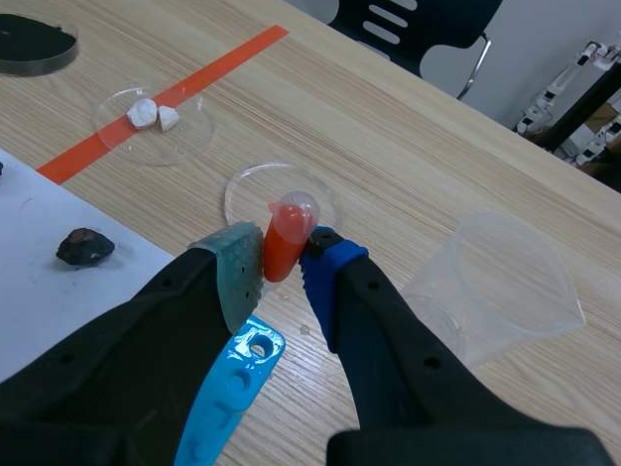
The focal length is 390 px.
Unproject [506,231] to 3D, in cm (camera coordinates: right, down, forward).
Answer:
(11.5, -0.1, 22.5)

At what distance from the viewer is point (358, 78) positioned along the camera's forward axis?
0.439 meters

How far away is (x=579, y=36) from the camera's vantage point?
1359 mm

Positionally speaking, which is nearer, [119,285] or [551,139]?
[119,285]

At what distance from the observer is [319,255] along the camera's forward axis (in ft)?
0.321

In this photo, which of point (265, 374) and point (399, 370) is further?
point (265, 374)

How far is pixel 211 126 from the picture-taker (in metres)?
0.331

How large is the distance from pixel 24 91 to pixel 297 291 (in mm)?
258

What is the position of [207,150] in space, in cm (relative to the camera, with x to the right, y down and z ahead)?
(-8.3, -6.7, 31.5)

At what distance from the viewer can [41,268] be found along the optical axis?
0.742ft

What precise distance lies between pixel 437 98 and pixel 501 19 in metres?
1.181

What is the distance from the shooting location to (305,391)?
0.753 ft

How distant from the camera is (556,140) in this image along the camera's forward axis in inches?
58.80

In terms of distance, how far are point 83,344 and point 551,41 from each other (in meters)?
1.762

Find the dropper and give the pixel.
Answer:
[284,242]

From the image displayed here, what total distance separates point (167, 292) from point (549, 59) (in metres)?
1.781

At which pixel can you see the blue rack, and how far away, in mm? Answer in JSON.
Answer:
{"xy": [228, 402], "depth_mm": 150}

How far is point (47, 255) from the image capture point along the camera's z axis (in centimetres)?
23.1

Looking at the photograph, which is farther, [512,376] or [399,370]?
[512,376]
